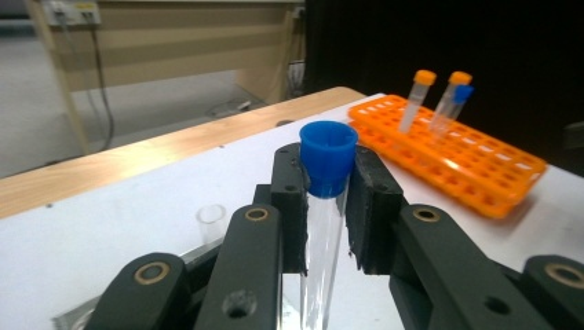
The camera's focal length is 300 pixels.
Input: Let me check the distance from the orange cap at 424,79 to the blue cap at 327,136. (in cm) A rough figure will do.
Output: 31 cm
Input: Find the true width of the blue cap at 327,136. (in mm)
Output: 16 mm
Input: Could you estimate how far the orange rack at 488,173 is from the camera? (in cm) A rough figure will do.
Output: 34 cm
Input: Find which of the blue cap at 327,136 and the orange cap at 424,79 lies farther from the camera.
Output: the orange cap
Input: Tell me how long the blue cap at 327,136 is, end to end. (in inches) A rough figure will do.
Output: 1 in
